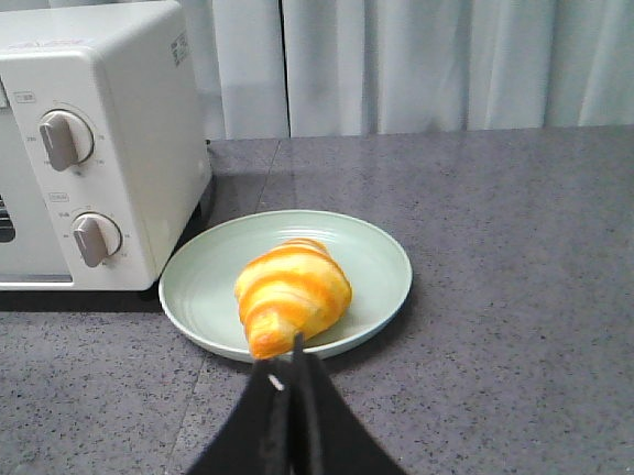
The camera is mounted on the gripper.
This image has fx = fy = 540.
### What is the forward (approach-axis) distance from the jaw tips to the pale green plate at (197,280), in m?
0.316

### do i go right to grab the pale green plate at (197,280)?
no

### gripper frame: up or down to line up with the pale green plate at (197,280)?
down

